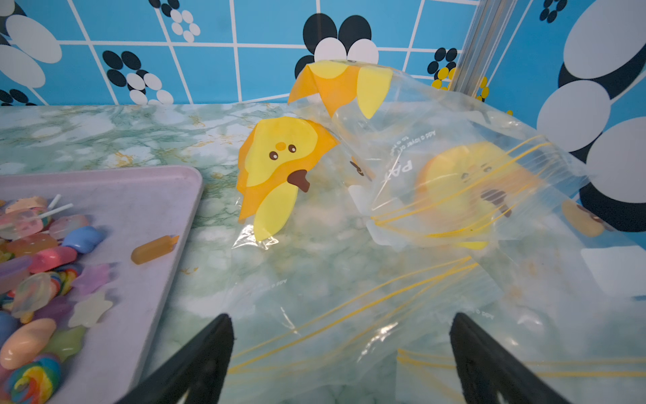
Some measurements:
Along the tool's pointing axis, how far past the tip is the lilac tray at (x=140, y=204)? 12.5 cm more.
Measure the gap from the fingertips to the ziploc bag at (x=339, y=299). About 8.1 cm.
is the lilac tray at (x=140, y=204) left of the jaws yes
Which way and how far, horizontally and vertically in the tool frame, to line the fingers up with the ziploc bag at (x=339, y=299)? It's 0.2 cm right and 5.4 cm down.
